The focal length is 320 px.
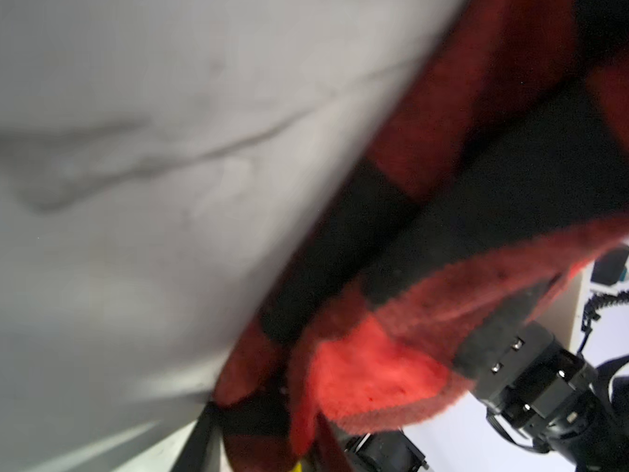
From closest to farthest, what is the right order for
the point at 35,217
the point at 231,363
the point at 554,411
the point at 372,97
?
the point at 35,217
the point at 372,97
the point at 231,363
the point at 554,411

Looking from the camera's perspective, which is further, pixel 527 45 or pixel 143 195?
pixel 527 45

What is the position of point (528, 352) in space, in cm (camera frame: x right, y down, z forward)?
(15.1, 7.9, 25.6)

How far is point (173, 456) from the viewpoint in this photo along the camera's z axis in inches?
3.69

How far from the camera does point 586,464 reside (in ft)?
0.95

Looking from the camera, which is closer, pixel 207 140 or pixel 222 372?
pixel 207 140

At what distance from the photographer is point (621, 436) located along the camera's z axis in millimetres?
284

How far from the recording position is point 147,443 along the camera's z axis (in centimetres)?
7.1

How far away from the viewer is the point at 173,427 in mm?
77

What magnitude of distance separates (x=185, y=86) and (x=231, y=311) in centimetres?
4.1

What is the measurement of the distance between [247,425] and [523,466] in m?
0.85

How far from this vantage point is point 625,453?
28.9 cm

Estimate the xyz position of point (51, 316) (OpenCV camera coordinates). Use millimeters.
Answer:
(-27, 8, 28)

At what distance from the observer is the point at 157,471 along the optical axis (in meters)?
0.09

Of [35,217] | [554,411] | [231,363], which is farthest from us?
[554,411]

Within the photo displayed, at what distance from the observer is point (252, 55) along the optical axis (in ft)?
0.09

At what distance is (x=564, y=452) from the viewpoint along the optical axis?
291 millimetres

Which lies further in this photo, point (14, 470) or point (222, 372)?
point (222, 372)

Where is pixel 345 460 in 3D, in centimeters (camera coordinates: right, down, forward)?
(0.6, 4.7, 7.2)

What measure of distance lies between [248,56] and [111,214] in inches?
0.72

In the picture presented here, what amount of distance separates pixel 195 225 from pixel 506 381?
289 millimetres

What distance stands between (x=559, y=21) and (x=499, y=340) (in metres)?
0.06

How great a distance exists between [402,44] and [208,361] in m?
0.06
